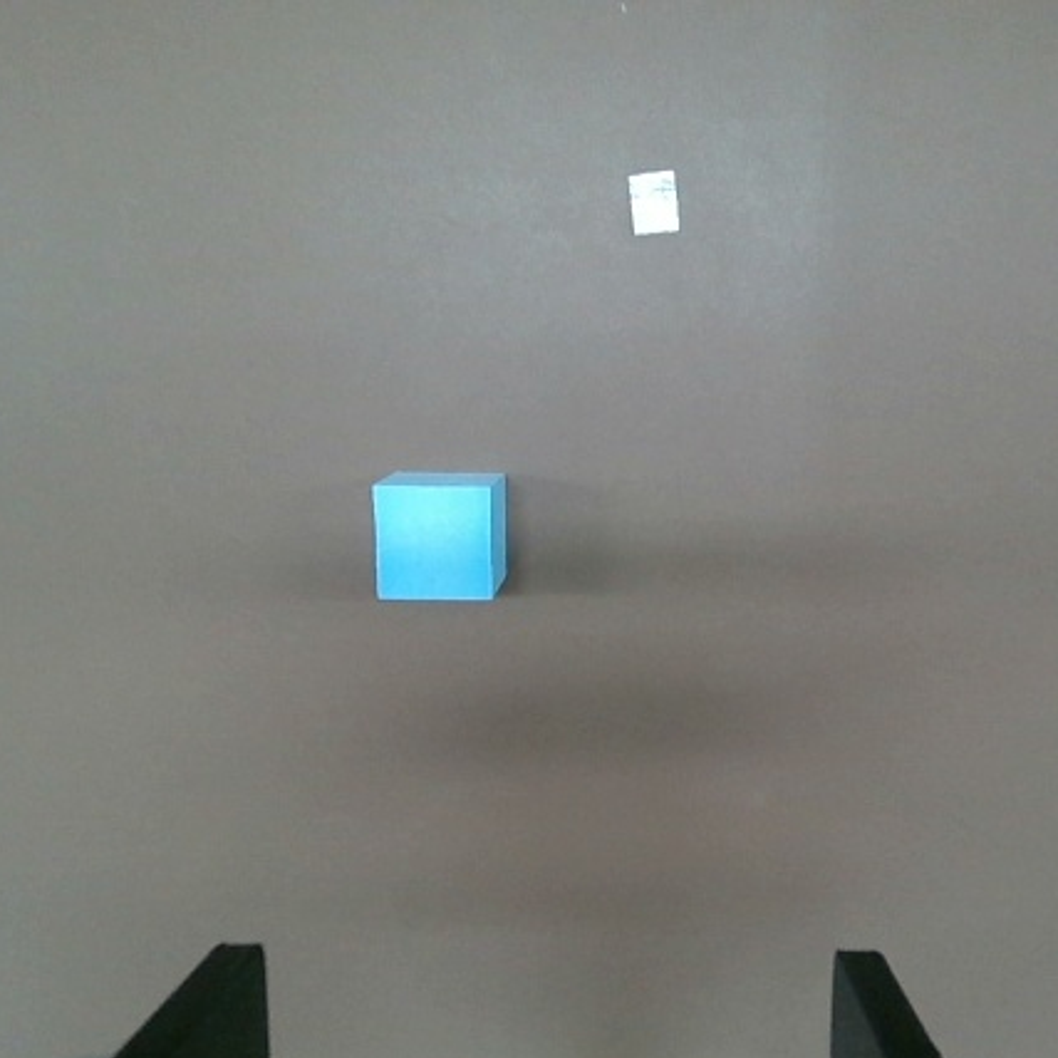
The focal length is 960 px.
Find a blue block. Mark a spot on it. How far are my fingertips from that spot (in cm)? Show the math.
Where the fingertips would meet: pixel (554, 968), depth ≈ 16.4 cm
Blue block: pixel (439, 521), depth ≈ 49.0 cm
Ahead = object depth − fingertip depth = 49.0 − 16.4 = 32.6 cm
Right of the fingertips ≈ -7.9 cm
Down from the fingertips ≈ -10.5 cm
Total distance = √(ahead² + right² + down²) = √(32.6² + (-7.9)² + (-10.5)²) = 35.1 cm
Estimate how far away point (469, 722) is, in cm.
58.1
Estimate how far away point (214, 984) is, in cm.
13.2
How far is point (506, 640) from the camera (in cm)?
56.7
